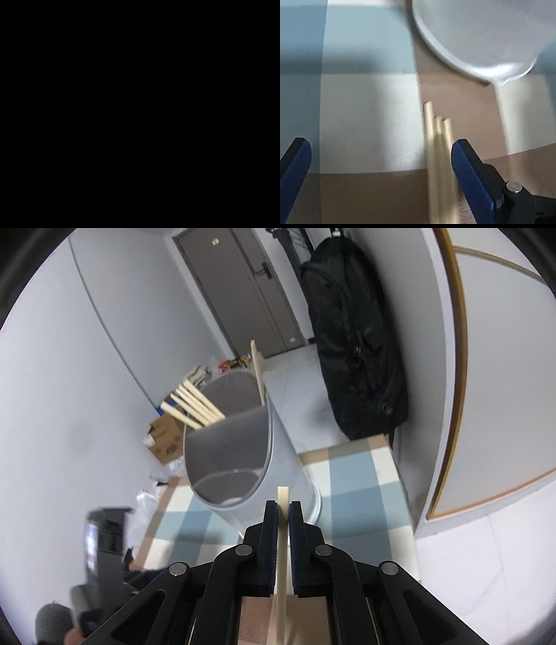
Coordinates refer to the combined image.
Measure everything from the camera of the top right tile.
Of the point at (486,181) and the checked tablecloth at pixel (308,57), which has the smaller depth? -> point at (486,181)
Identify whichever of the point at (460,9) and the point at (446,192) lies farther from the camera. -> point at (446,192)
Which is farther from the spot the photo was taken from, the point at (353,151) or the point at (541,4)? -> point at (353,151)
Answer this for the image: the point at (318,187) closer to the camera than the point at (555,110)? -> yes
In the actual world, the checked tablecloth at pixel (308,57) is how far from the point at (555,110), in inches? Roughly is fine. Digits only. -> 8
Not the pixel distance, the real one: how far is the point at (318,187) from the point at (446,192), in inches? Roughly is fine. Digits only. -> 3
